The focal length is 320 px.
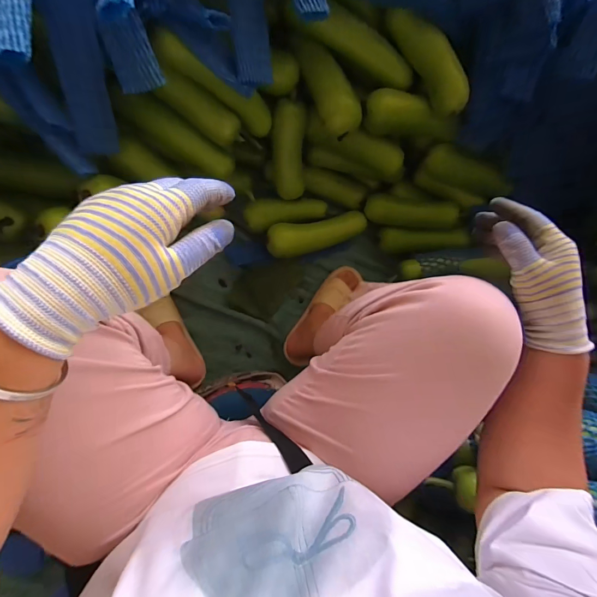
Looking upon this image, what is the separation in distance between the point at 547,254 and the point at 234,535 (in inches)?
14.40

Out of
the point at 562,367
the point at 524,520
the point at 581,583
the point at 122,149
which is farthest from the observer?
the point at 122,149

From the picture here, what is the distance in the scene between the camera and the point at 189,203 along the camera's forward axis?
0.223m

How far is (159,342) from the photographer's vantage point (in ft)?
1.506

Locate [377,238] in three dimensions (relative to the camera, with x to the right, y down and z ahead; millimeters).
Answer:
(183, -139, 740)

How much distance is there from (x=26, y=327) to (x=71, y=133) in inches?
15.93

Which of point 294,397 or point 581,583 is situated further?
point 294,397

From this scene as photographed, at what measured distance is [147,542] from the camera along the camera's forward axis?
0.253m

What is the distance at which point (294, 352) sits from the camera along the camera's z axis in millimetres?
649

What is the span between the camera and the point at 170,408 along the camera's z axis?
1.242 ft

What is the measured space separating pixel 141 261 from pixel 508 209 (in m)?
0.351

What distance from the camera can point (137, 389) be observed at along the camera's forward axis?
33.9cm

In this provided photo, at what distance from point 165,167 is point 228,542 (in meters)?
0.579

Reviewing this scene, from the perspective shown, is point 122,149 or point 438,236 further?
point 438,236

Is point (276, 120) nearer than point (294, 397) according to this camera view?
No

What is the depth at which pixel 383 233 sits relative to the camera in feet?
2.385

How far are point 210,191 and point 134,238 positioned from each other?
0.072 metres

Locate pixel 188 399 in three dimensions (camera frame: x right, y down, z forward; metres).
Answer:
(-0.140, 0.129, 0.410)

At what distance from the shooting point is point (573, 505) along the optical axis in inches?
10.98

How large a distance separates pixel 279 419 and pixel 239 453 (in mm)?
86

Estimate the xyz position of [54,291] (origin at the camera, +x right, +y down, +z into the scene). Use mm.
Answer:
(-133, -4, 175)

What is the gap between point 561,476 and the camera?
0.313 m

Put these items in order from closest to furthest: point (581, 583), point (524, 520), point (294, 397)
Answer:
point (581, 583) → point (524, 520) → point (294, 397)
